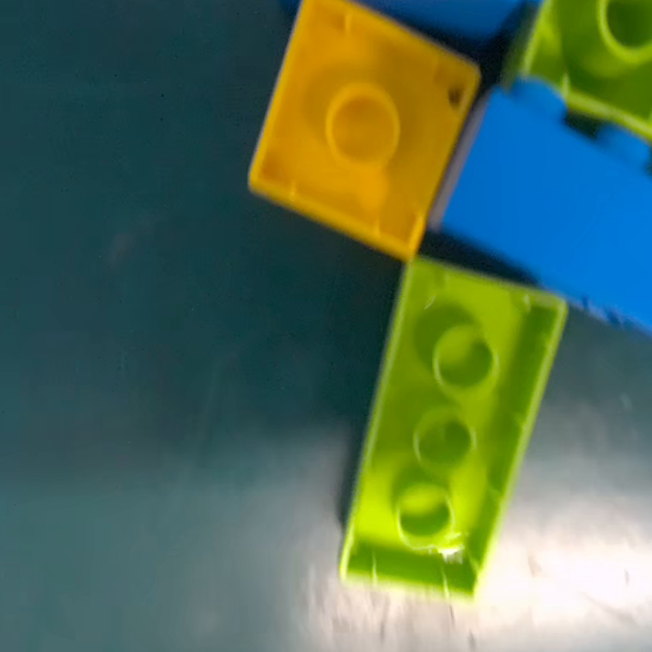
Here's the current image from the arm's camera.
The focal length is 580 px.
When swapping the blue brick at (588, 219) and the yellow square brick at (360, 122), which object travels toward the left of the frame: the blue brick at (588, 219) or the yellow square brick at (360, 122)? the blue brick
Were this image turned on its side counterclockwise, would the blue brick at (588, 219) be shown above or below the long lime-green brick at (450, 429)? above
